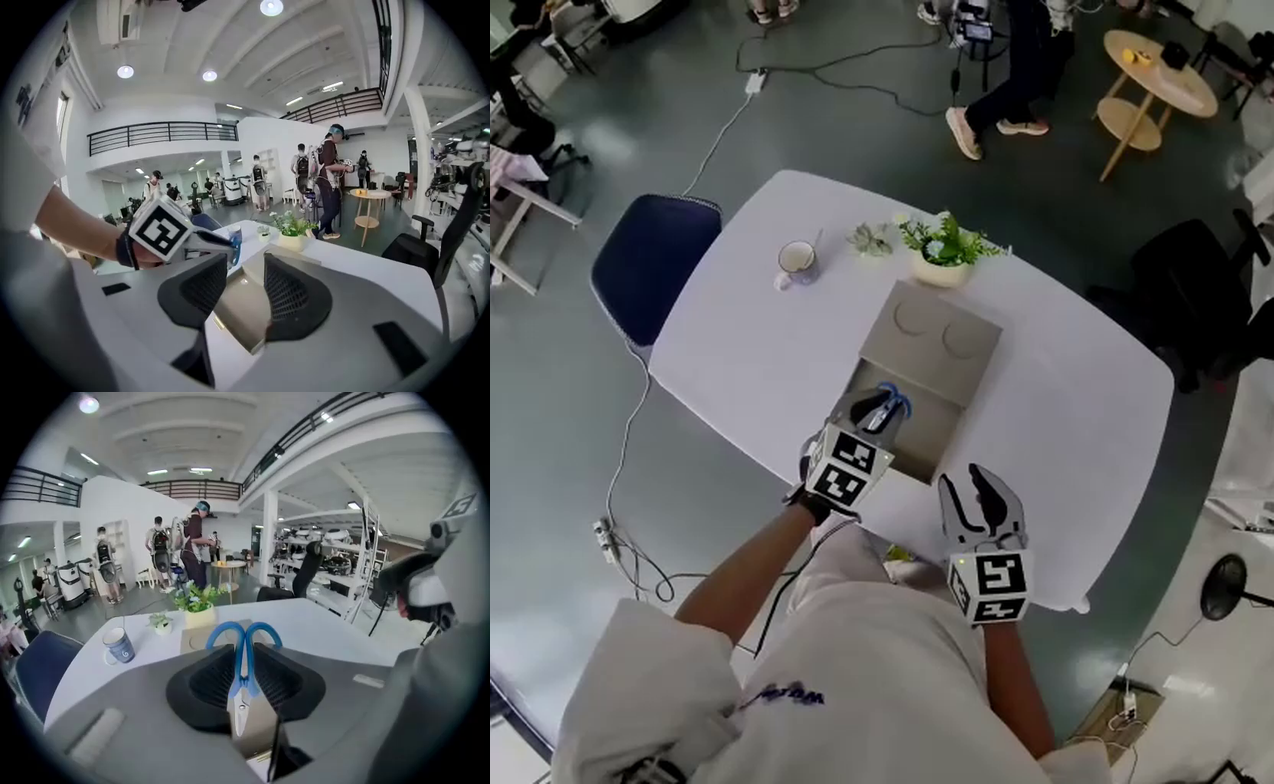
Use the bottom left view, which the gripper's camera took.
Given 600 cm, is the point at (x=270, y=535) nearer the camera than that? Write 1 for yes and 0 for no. 1
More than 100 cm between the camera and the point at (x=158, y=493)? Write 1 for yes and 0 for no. 1
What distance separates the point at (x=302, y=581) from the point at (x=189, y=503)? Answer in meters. 4.786 m.
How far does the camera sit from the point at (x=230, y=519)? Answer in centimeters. 505.2 cm.
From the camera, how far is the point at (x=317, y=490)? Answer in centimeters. 216.3 cm.
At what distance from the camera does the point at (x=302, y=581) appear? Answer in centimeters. 123.4 cm.
